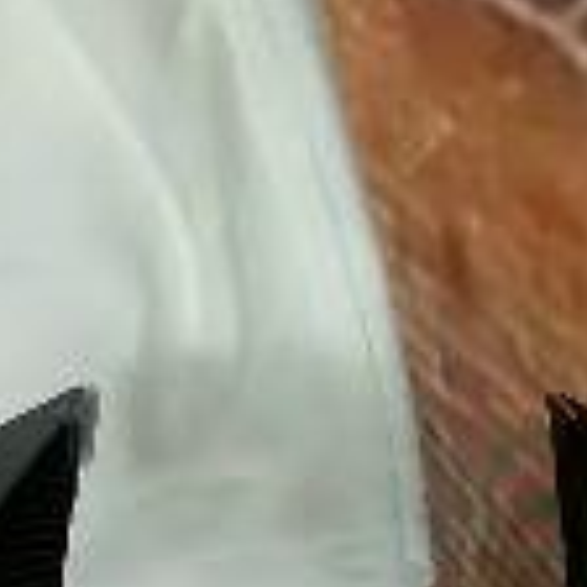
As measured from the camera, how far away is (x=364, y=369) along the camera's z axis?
197 millimetres

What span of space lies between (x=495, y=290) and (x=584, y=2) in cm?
4.7

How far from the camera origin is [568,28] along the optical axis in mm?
151

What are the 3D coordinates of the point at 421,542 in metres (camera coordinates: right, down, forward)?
(0.023, 0.044, 0.213)

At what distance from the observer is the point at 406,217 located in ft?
0.583

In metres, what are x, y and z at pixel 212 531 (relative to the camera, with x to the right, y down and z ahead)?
(-0.016, 0.048, 0.240)

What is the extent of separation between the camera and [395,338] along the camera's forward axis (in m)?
0.191

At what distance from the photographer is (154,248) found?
201 millimetres

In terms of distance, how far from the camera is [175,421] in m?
0.221

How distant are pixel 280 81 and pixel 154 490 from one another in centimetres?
9.8

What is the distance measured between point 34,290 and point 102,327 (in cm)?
1.6

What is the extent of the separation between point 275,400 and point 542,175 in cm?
6.7

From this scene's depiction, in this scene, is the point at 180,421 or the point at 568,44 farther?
the point at 180,421

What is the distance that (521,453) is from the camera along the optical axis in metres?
0.191

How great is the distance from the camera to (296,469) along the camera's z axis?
217 mm

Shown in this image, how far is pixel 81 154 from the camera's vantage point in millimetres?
198

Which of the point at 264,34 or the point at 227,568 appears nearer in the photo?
the point at 264,34

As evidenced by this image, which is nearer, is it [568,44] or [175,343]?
[568,44]

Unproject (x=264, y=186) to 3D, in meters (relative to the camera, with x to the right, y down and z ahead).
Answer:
(-0.004, -0.017, 0.185)

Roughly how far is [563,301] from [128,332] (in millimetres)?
80

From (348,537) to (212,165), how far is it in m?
0.077
